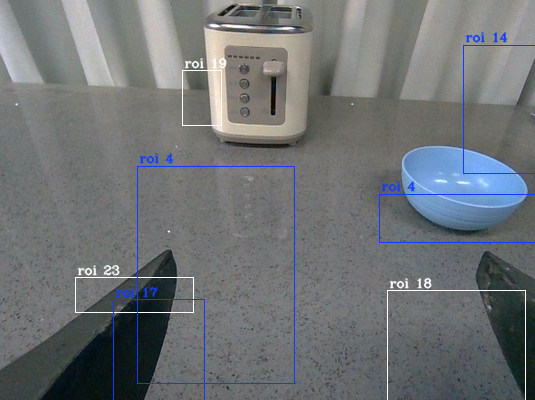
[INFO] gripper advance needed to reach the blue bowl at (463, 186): 31.6 centimetres.
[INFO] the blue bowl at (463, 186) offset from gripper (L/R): 21.2 centimetres right.
